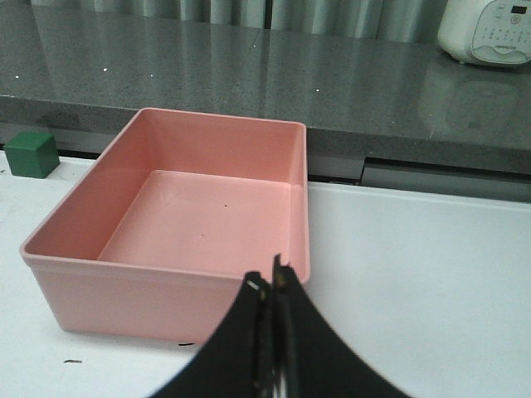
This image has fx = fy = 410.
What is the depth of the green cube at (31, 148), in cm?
60.1
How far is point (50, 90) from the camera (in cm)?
63.6
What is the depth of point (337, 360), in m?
0.071
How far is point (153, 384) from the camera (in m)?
0.355
